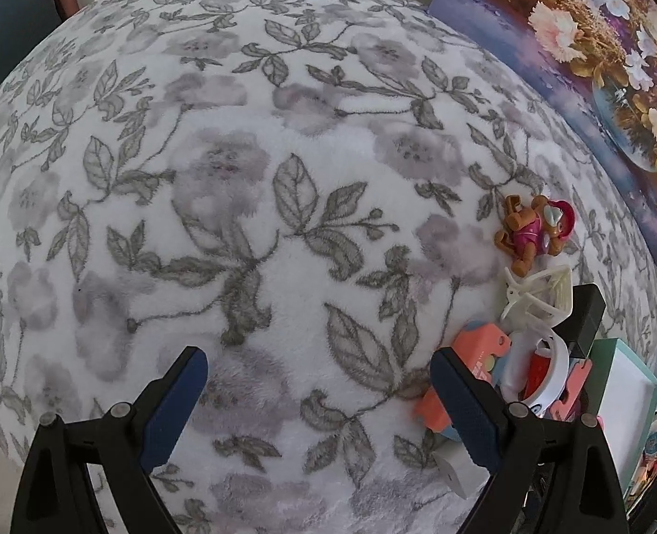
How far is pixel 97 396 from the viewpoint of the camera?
0.12 meters

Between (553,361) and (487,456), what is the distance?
0.364 feet

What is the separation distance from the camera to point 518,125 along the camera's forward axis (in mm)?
224

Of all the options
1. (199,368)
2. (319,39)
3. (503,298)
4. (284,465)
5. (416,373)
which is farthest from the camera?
(319,39)

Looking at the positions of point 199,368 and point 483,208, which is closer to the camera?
point 199,368

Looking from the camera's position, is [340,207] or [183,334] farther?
[340,207]

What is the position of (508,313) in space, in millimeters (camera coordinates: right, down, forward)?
(126, 32, 172)

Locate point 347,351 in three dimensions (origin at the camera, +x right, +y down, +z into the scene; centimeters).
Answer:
(1.1, 4.6, 15.2)

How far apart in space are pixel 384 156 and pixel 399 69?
0.359ft

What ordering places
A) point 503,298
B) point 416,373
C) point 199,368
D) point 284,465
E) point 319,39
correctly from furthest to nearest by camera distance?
1. point 319,39
2. point 503,298
3. point 416,373
4. point 284,465
5. point 199,368

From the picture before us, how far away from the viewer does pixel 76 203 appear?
0.454ft

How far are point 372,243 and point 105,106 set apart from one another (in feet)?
0.79

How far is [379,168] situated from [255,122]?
0.288 ft

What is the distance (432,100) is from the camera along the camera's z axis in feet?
0.67

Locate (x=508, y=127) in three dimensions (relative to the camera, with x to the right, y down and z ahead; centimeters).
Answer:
(17.7, -13.6, 21.8)

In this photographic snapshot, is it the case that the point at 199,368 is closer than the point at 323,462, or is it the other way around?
the point at 199,368

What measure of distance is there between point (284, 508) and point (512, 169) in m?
0.30

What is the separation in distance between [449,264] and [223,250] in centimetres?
13.7

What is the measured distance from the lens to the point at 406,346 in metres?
0.16

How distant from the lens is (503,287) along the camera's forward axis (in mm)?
178

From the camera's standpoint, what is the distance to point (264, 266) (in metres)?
0.15

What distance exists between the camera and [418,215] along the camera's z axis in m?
0.18

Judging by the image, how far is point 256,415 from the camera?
0.445ft
